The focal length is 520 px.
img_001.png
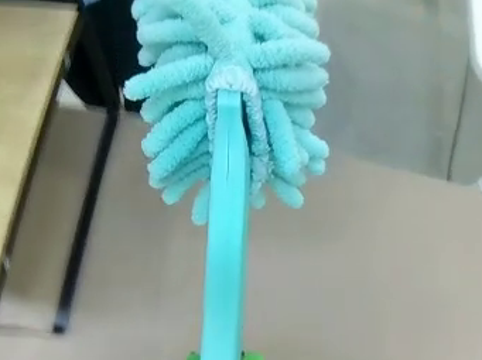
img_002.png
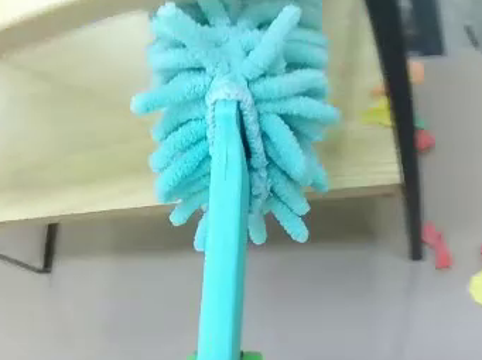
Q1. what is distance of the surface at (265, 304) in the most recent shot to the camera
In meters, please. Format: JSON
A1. {"estimate_m": 0.453}

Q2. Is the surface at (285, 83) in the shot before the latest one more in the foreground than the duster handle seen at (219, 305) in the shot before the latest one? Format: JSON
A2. {"estimate": false}

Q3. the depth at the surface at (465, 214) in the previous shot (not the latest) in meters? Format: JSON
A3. {"estimate_m": 0.423}

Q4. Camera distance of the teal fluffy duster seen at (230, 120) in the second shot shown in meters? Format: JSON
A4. {"estimate_m": 0.143}

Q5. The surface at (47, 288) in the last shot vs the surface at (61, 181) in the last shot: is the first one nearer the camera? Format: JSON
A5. {"estimate": false}

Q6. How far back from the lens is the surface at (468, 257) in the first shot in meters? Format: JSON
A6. {"estimate_m": 0.411}

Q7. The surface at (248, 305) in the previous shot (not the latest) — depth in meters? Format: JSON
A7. {"estimate_m": 0.404}

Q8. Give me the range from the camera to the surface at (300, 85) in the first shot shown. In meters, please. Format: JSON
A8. {"estimate_m": 0.143}

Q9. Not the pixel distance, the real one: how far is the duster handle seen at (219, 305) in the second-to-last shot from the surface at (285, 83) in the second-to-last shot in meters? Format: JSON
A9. {"estimate_m": 0.063}

